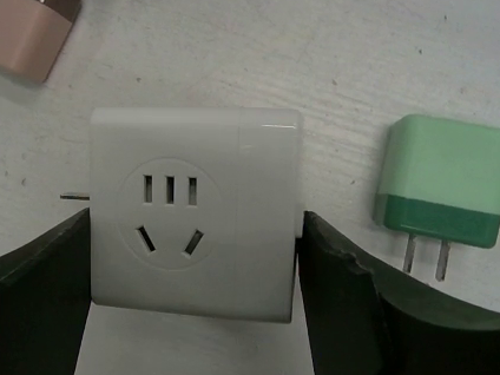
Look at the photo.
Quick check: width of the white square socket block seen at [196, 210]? 5.8 centimeters
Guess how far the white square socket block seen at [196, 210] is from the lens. 12.3 centimeters
